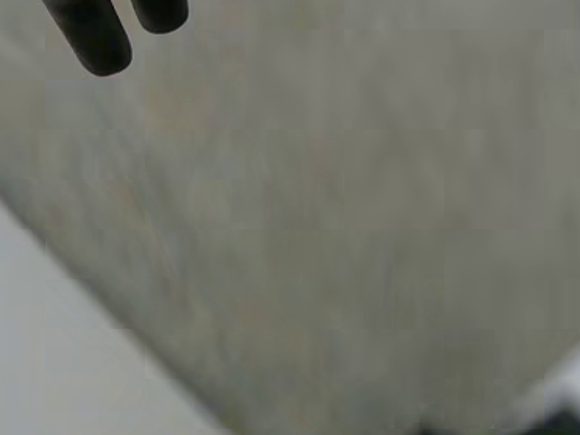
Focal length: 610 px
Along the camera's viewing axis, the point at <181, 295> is 565 mm out.
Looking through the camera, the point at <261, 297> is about 561 mm away.
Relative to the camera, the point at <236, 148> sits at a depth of 549 mm.
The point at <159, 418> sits 530 mm from the camera.
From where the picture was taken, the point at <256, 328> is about 564 mm away.
